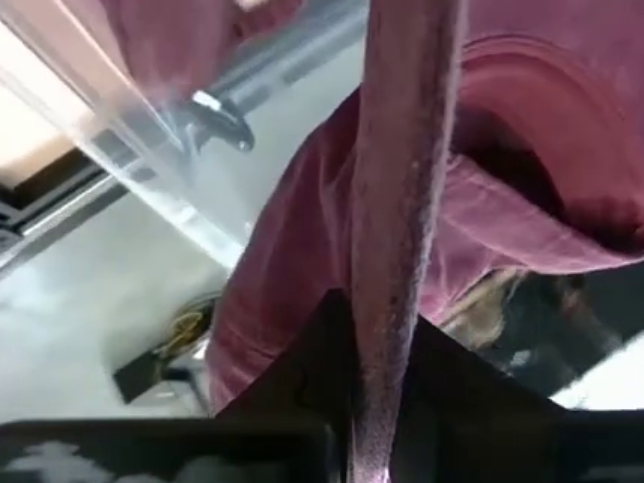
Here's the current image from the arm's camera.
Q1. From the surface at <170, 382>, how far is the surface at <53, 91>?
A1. 2.98 meters.

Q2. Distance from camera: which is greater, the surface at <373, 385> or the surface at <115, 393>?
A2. The surface at <115, 393>.

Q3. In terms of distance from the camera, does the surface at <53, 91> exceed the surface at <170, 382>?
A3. No.

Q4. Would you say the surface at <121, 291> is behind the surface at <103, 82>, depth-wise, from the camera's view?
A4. Yes.

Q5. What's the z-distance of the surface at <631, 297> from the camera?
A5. 3.62 meters.

